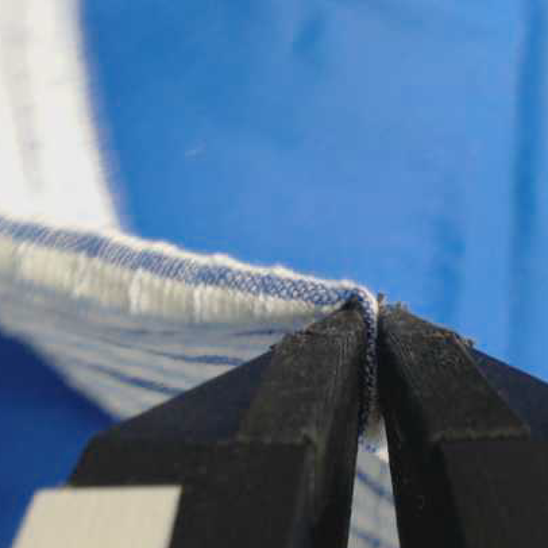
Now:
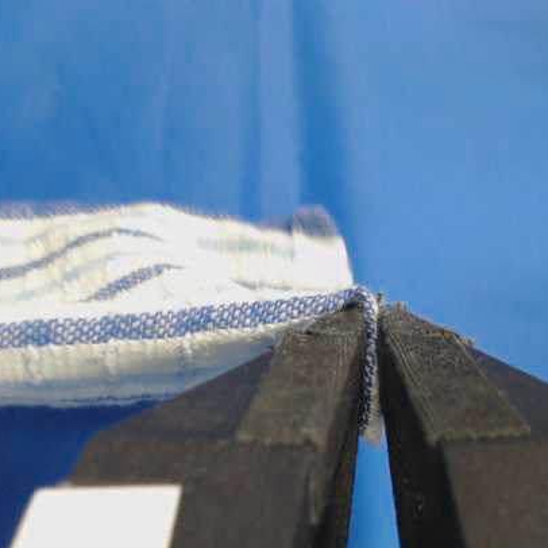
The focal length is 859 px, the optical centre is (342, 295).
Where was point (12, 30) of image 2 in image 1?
out of view
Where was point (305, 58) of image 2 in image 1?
out of view
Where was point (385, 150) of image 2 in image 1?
out of view
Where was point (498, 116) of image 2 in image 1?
out of view
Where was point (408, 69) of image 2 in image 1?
out of view
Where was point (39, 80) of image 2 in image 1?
out of view
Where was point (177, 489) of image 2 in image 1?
on the gripper
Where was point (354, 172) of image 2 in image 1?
out of view
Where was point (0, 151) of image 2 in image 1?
out of view
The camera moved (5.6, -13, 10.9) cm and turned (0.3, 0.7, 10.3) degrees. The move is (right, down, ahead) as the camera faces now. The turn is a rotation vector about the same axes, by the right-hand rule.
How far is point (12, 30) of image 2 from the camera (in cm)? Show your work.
Same point in image 1: out of view, so can't triangulate
Depth ≈ 27.6 cm
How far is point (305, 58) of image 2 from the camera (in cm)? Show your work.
Same point in image 1: out of view, so can't triangulate
Depth ≈ 28.9 cm
